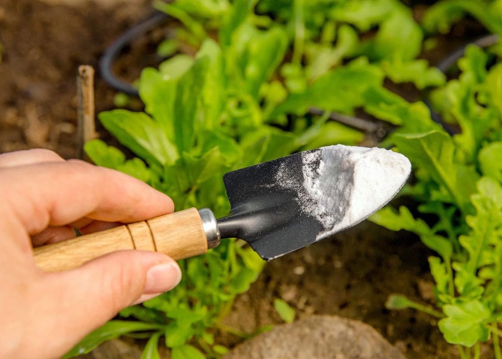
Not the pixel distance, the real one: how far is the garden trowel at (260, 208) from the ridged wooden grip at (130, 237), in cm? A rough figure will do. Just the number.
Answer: 7
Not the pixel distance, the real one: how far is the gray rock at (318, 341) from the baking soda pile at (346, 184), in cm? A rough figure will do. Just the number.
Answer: 11
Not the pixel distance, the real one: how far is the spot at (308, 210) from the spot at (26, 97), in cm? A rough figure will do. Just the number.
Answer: 35
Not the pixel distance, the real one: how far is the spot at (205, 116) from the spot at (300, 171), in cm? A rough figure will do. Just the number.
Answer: 12
